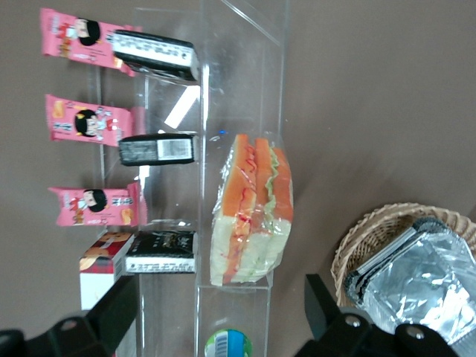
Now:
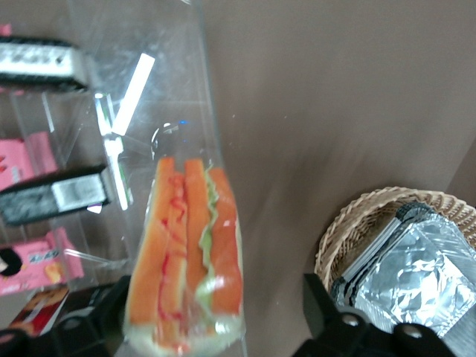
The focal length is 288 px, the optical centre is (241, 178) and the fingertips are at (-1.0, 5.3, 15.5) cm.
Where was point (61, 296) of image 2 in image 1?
[126, 237]
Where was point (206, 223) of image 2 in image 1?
[270, 176]
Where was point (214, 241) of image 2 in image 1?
[275, 186]
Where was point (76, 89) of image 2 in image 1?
[185, 77]
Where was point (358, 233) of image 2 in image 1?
[377, 240]
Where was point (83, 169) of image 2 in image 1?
[179, 134]
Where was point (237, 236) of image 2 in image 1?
[290, 187]
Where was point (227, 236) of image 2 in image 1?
[283, 185]
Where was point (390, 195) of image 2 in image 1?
[410, 207]
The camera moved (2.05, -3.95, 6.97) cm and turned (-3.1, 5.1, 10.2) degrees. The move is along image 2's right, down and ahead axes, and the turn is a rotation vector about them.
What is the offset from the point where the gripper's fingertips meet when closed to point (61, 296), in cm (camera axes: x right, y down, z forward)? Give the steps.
Same point in image 1: (126, 237)
Lens distortion: small
Corrected for the turn = (126, 237) rotated by (3.1, -5.1, -10.2) degrees = (108, 245)
Disparity in y = 245 − 296 = -51 px
Pixels from centre = 245 − 178 = 67 px
Depth = (focal length × move down − pixels from centre × move ahead) / disparity = (288 × (-3.95) − 67 × 6.97) / (-51) = (-1137.6 − 466.99) / (-51) = -1604.59 / (-51) = 31.5 cm
Right of the camera ≈ -19.9 cm
Down from the camera ≈ 13.1 cm
From the fingertips = (right, down, depth) − fingertips = (-19.9, 13.1, 31.5) − (-1.0, 5.3, 15.5) = (-18.9, 7.8, 16.0) cm
If I closed now, would that point be between the fingertips? no
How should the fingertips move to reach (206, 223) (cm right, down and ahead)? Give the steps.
Same point in image 1: (270, 176)
Lens distortion: small
Corrected for the turn = (270, 176) rotated by (3.1, -5.1, -10.2) degrees = (242, 158)
Disparity in y = 158 − 223 = -65 px
Pixels from centre = 158 − 178 = -20 px
Depth = (focal length × move down − pixels from centre × move ahead) / disparity = (288 × (-3.95) − (-20) × 6.97) / (-65) = (-1137.6 − (-139.4)) / (-65) = -998.2 / (-65) = 15.4 cm
Right of the camera = (x − centre x) × depth / focal length = (206 − 241) × 15.4 / 288 = -1.9 cm
Down from the camera = (y − centre y) × depth / focal length = (223 − 178) × 15.4 / 288 = 2.4 cm
From the fingertips = (right, down, depth) − fingertips = (-1.9, 2.4, 15.4) − (-1.0, 5.3, 15.5) = (-0.9, -2.9, -0.1) cm
If I closed now, would that point be between the fingertips? no
